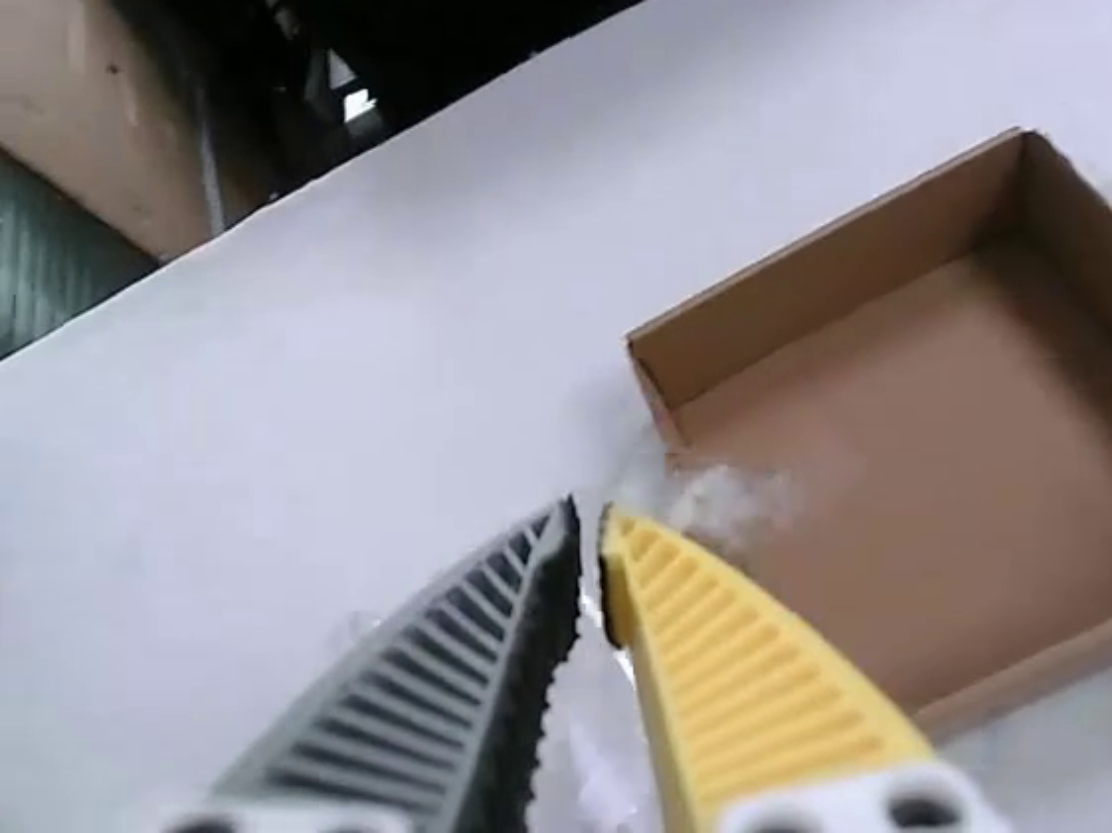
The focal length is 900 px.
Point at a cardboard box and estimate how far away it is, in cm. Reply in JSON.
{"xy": [839, 287], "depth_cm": 32.4}
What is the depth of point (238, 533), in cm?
38.5
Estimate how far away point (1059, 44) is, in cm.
37.8
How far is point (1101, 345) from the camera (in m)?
0.31
